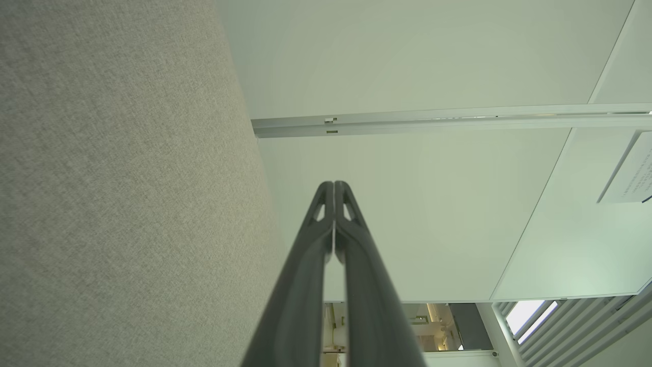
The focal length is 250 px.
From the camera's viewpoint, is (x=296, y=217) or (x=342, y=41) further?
(x=296, y=217)

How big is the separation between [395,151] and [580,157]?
538mm

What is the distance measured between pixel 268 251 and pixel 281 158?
1.303 feet

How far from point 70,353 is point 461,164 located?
0.836 meters

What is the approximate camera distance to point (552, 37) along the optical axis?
0.535 meters

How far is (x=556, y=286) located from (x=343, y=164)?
107.1 cm

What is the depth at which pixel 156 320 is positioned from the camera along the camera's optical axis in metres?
0.188

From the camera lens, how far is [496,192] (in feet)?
2.568

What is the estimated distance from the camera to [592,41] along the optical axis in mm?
530

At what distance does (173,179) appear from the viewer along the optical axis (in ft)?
0.697

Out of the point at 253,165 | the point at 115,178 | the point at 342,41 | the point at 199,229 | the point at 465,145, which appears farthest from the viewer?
the point at 465,145

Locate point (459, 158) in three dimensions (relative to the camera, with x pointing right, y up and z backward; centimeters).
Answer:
(39.2, 5.2, -73.2)

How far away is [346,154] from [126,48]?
0.636 metres

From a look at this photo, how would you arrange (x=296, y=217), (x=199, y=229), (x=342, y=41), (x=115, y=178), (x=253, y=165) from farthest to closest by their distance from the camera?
(x=296, y=217) > (x=342, y=41) > (x=253, y=165) > (x=199, y=229) > (x=115, y=178)

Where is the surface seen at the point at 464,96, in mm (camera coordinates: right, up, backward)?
(354, 206, -631)

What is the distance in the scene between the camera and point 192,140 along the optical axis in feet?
0.786

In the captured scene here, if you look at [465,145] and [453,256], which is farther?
[453,256]

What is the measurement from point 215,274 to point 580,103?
90.2 centimetres

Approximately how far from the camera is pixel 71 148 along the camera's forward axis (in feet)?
0.428

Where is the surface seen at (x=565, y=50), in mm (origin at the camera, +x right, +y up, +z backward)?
(555, 294, -548)

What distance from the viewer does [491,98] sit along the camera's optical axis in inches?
24.62

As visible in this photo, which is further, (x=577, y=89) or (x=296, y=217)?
(x=296, y=217)

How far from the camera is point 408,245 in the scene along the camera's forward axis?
94.7cm
